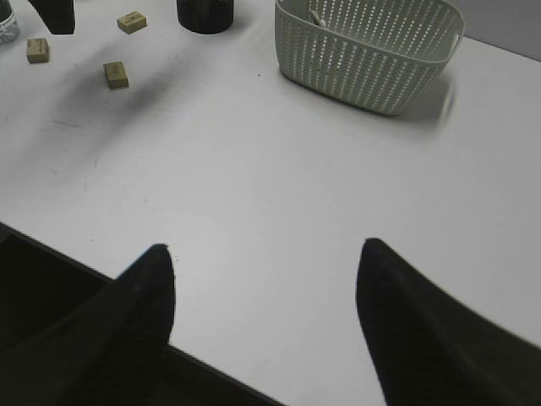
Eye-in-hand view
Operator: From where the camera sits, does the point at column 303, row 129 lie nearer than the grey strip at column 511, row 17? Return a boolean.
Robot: True
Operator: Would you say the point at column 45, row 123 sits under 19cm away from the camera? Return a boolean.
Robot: False
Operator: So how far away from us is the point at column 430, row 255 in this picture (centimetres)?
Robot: Somewhere near 38.8cm.
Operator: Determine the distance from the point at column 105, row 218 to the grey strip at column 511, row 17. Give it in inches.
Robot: Just about 23.2in.
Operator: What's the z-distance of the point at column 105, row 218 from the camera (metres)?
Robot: I'd estimate 0.377m.
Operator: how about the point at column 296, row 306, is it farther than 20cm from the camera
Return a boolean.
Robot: True
